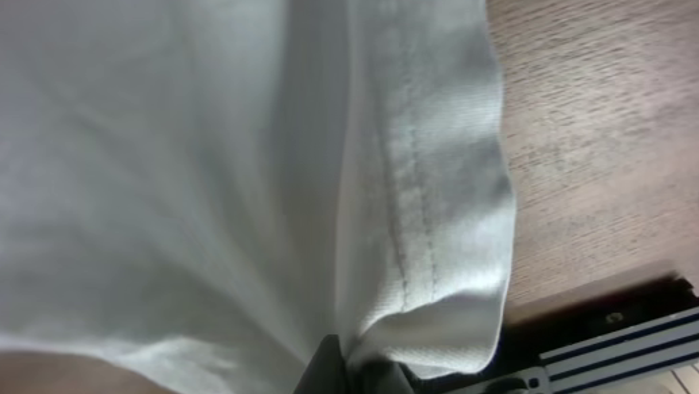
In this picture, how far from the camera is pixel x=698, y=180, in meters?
0.23 m
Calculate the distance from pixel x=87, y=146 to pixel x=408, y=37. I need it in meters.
0.14 m
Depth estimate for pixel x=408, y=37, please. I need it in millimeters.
158 mm
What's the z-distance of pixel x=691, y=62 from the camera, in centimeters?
19 cm
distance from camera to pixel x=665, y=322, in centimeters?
26 cm
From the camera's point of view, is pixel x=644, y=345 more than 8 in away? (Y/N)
Y
